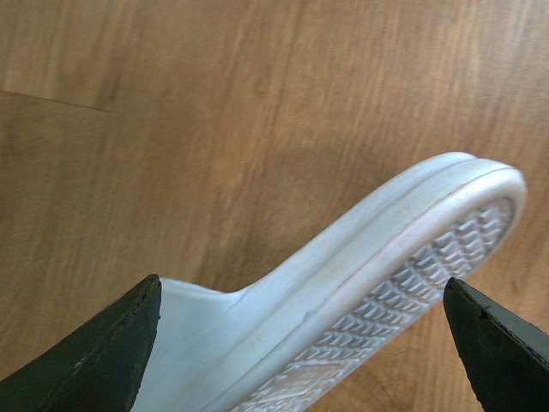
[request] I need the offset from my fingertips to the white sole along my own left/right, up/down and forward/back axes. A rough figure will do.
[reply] 1 cm to the left / 3 cm down / 0 cm forward.
